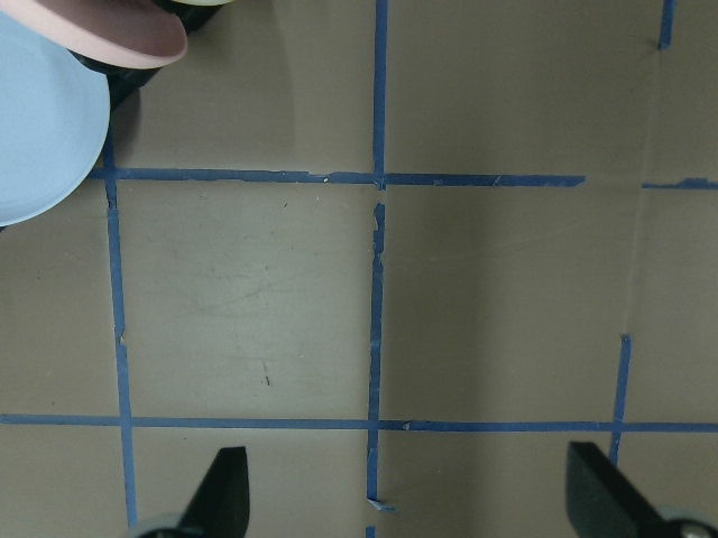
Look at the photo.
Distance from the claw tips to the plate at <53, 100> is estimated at 43.0 centimeters.
